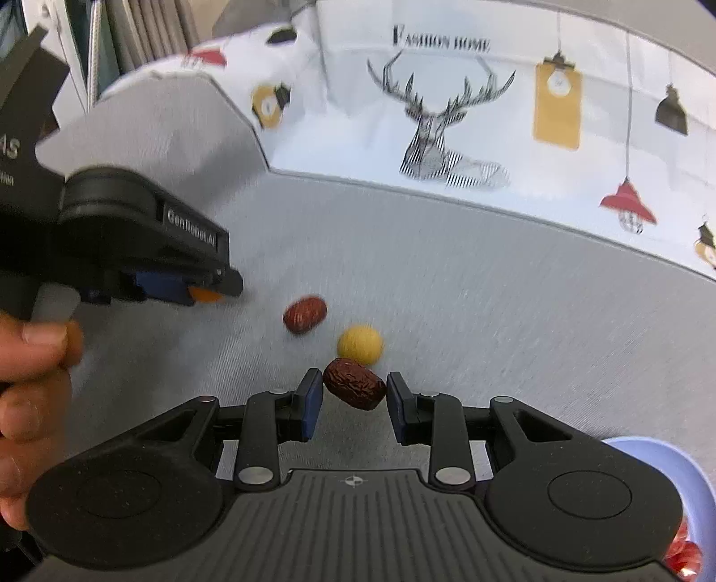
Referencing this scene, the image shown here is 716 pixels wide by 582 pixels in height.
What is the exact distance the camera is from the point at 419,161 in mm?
357

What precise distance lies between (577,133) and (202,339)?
0.447 meters

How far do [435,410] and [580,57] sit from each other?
44.7cm

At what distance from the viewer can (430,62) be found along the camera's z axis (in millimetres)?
344

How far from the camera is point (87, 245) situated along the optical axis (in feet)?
0.306

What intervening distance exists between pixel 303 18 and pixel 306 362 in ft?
1.601

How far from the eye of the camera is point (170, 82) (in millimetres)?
258

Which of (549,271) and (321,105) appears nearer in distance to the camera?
(549,271)

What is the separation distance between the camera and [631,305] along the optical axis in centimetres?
21.4

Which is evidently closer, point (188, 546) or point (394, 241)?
point (188, 546)

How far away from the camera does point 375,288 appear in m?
0.258

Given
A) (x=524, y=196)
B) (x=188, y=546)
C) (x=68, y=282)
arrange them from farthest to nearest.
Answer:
(x=524, y=196)
(x=68, y=282)
(x=188, y=546)

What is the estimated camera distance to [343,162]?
0.372 meters

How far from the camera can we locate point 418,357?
21.6cm

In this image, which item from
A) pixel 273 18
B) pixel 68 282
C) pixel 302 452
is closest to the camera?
pixel 68 282

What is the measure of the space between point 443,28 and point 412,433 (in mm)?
453

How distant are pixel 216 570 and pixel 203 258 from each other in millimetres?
125

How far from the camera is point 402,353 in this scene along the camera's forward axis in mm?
219

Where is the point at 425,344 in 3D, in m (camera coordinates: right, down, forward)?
(0.047, 0.029, 0.223)

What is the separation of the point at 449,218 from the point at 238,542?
11.99 inches

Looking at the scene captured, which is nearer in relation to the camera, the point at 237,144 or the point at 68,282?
the point at 68,282

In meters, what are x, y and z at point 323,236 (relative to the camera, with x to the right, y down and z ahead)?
(-0.030, -0.058, 0.300)

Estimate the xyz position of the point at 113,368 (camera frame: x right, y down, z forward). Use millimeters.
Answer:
(-204, 56, 224)
